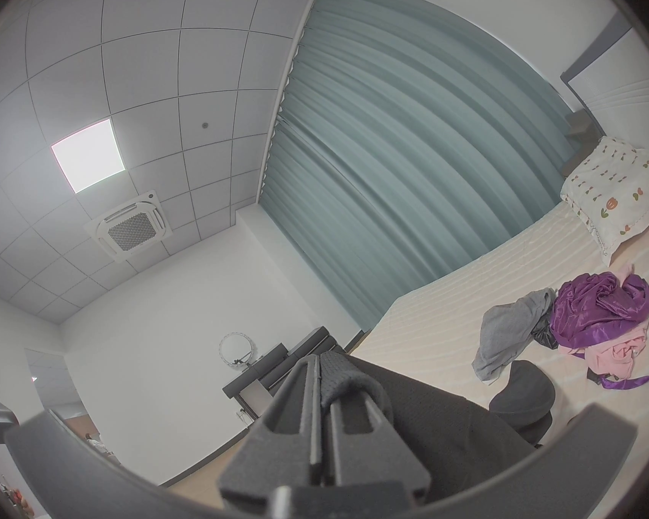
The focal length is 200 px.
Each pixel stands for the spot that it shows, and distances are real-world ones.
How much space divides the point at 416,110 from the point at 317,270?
2.42 meters

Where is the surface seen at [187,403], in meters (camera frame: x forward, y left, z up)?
(1.972, 1.869, -2.005)

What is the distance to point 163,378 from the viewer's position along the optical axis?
6.505 feet

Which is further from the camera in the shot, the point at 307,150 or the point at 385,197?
the point at 307,150

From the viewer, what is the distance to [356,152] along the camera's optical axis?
1.66 m

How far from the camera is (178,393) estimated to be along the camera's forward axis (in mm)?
1989

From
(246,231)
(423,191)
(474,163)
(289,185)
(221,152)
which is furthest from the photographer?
(246,231)

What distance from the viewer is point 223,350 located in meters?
2.50

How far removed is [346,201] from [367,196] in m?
0.27

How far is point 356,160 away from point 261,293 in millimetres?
2401

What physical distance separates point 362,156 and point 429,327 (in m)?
1.49

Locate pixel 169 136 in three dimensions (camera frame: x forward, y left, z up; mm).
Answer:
(1345, 1463, 1172)

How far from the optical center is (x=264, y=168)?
274.3cm

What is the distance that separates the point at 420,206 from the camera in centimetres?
152.0

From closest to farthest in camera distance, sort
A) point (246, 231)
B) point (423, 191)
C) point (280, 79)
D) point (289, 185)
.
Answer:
point (423, 191) < point (280, 79) < point (289, 185) < point (246, 231)

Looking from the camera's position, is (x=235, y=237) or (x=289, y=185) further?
(x=235, y=237)

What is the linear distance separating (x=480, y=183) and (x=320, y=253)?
2.10m

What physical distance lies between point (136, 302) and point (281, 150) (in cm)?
314.3

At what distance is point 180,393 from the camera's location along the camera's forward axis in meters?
2.00

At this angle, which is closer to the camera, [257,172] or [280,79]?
[280,79]

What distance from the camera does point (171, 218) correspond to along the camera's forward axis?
2.18 meters

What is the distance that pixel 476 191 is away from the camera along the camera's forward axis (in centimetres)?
116.0

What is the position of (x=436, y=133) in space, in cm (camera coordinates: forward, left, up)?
(114.5, -81.1, 89.5)
